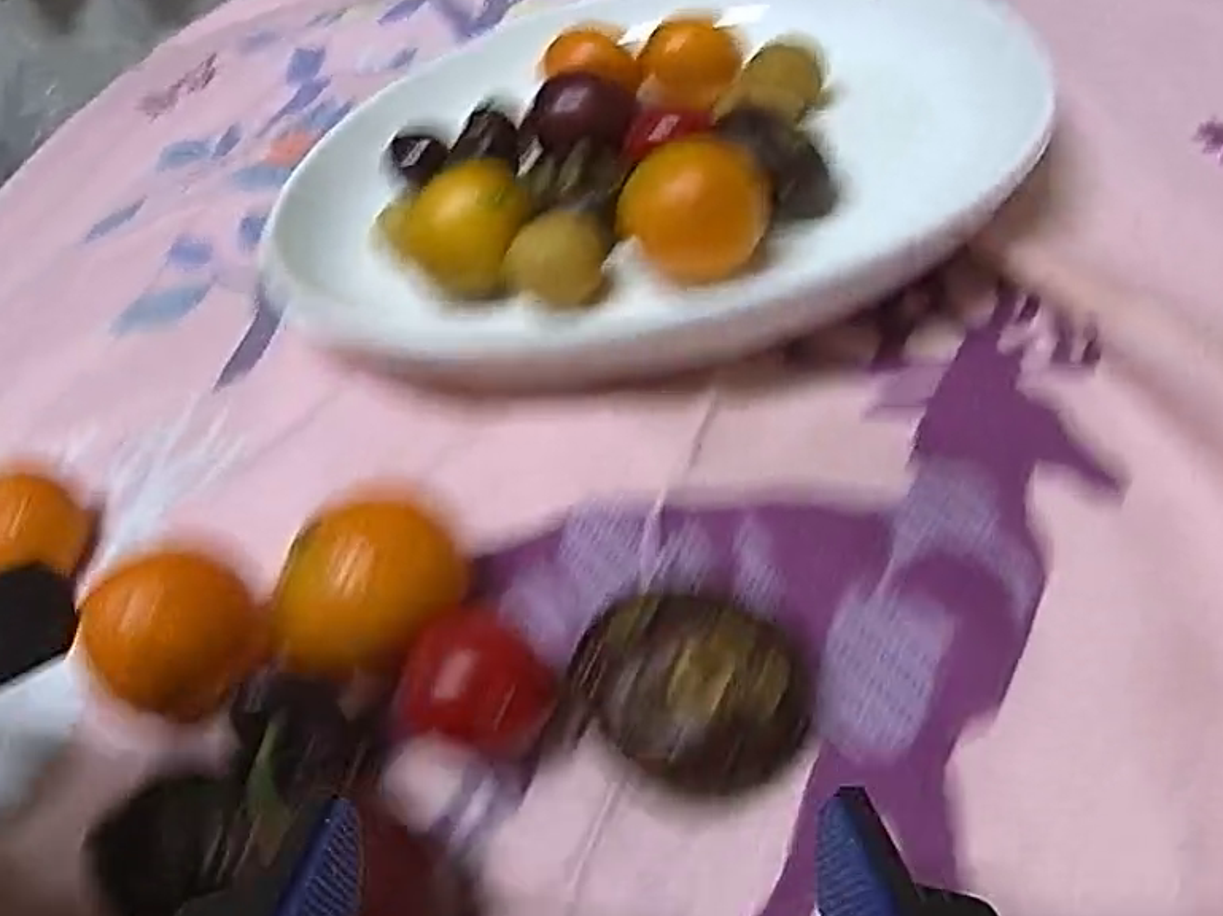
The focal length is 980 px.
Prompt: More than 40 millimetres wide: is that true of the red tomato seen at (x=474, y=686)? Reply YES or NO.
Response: NO

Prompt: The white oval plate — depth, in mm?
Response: 278 millimetres

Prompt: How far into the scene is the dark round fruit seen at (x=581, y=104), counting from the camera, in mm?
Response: 282 millimetres

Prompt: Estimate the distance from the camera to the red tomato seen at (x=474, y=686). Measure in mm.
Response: 172 millimetres

